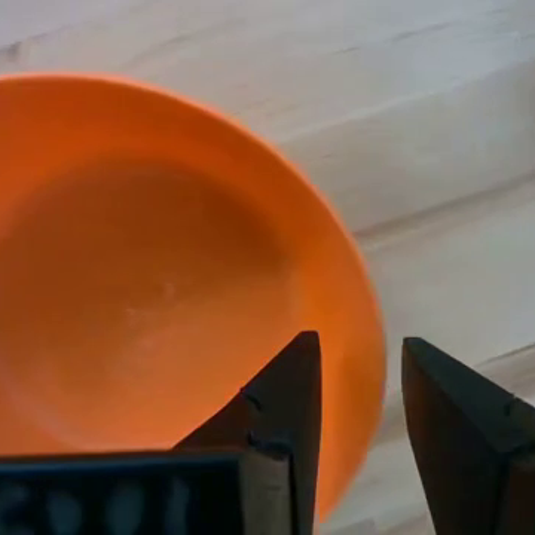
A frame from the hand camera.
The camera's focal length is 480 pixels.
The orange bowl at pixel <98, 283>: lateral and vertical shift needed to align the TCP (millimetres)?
74 millimeters to the left and 6 millimeters up
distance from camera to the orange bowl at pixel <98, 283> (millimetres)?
approximately 137 millimeters
